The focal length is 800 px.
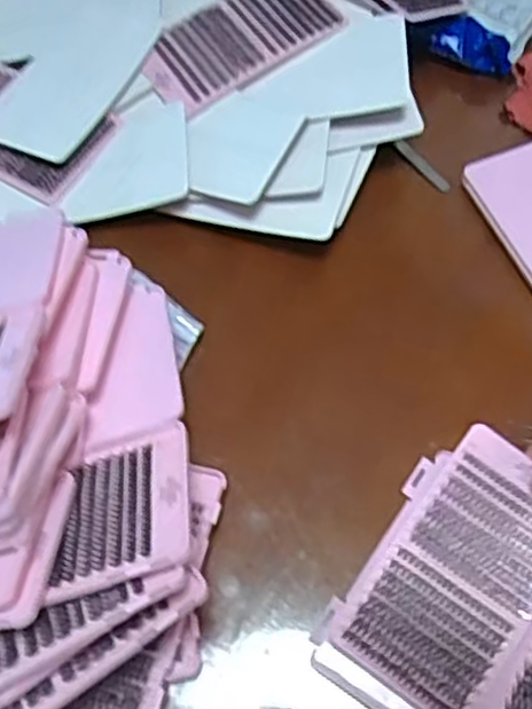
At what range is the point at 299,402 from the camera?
0.622 metres

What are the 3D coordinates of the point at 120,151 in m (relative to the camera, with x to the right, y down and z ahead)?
(-0.119, -0.167, 0.676)

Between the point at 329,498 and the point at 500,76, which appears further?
the point at 500,76

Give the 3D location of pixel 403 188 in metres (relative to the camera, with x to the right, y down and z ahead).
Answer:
(0.120, -0.145, 0.698)

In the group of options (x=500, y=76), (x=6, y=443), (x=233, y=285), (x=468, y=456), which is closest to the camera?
(x=6, y=443)

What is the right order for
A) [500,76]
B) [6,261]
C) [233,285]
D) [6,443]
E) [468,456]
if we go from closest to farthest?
[6,443] → [468,456] → [6,261] → [233,285] → [500,76]

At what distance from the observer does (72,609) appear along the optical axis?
445 millimetres

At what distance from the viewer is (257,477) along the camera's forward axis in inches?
22.89

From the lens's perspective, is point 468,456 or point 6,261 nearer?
point 468,456

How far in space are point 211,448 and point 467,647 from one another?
22.6 cm

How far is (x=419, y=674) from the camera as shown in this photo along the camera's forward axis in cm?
49.5

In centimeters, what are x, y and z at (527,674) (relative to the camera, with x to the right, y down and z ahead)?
(17.2, 21.0, 50.8)

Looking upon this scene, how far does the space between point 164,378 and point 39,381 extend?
83 mm

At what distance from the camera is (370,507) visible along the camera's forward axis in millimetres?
570

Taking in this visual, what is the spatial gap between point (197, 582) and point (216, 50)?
0.475 meters

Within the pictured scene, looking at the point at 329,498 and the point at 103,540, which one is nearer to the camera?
the point at 103,540

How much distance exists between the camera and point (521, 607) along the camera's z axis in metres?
0.499

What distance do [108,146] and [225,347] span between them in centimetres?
20.0

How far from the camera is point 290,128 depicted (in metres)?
0.671

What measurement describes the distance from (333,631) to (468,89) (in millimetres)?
540

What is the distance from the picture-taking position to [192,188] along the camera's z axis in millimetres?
651

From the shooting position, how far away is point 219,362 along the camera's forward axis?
63.0 cm

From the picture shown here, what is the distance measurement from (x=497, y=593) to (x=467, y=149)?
16.64 inches
